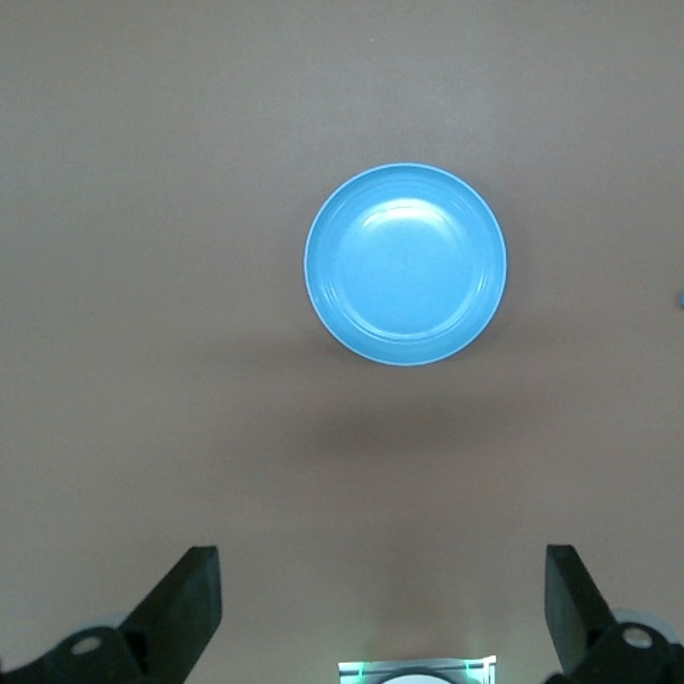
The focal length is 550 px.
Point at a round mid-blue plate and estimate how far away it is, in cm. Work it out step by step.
Pixel: (406, 250)
Edge pixels: (405, 163), (405, 365)
Size in pixels = 365 - 163 = 202 px
Actual size ≈ 19.8 cm
Depth = focal length · actual size / size in pixels = 550 · 19.8 / 202 = 53.9 cm
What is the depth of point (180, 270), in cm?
55.4
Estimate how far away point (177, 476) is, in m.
0.60
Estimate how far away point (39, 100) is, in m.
0.51
